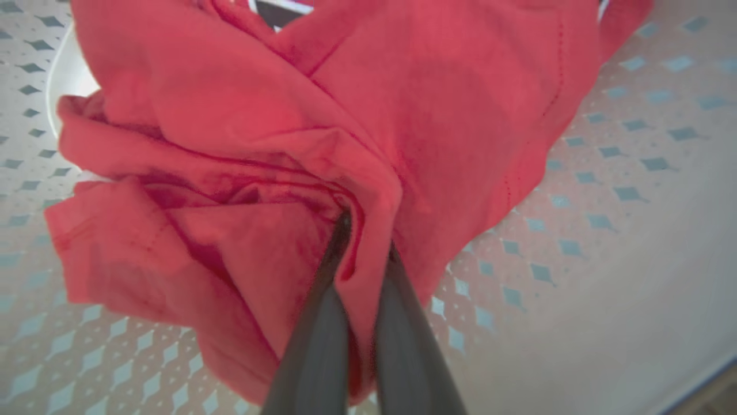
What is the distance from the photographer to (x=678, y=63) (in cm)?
8.2

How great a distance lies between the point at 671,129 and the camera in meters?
0.08

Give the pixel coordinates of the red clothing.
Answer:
(230,116)

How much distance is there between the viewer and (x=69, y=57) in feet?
0.44

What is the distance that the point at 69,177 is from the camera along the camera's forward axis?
0.14m

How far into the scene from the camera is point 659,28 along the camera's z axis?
90 millimetres

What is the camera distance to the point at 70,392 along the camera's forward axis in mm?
91

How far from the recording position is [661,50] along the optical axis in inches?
3.46
